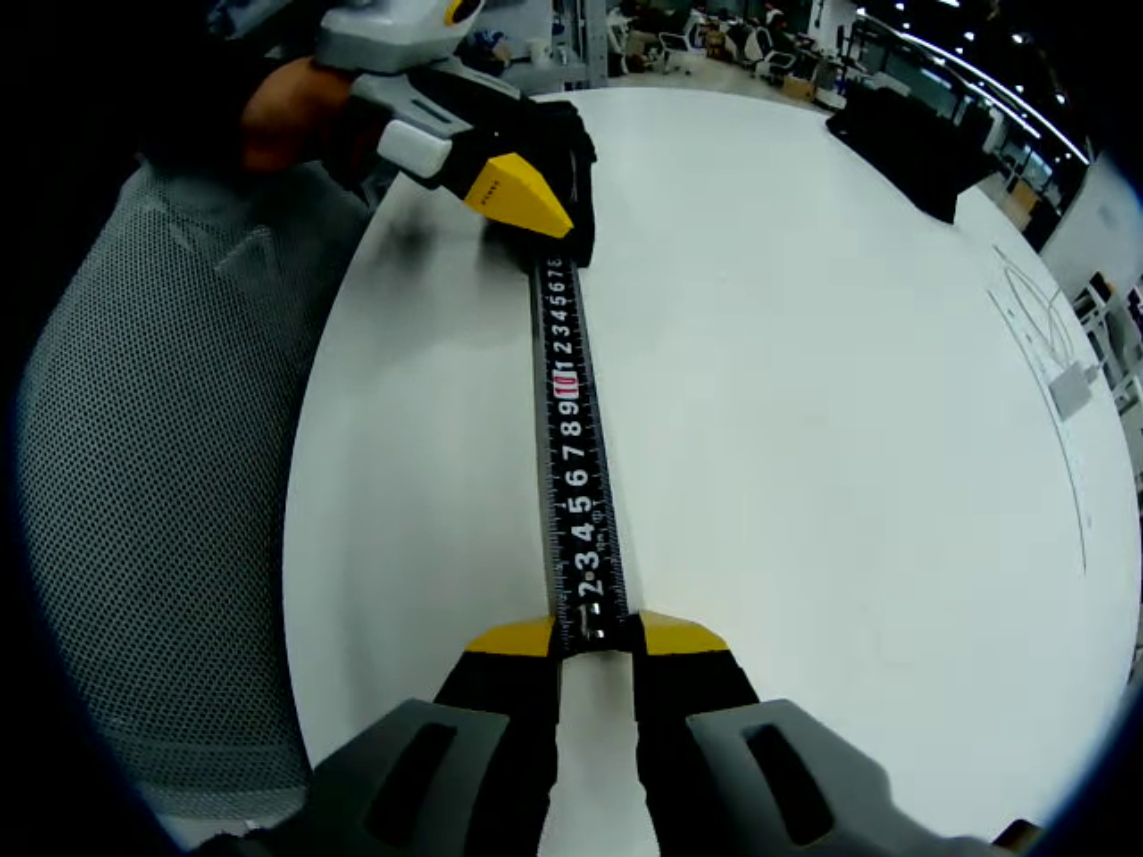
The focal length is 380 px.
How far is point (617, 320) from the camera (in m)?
0.176
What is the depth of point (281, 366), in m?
0.180
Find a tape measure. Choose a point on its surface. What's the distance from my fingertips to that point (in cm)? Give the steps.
Where the fingertips would meet: at (597, 611), depth ~ 12.5 cm
Tape measure: at (581, 545), depth ~ 12.3 cm
Ahead = object depth - fingertip depth = 12.3 - 12.5 = -0.2 cm
Right of the fingertips ~ -0.6 cm
Down from the fingertips ~ -2.6 cm
Total distance = sqrt(ahead**2 + right**2 + down**2) = sqrt((-0.2)**2 + (-0.6)**2 + (-2.6)**2) = 2.7 cm
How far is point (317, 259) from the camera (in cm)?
20.9
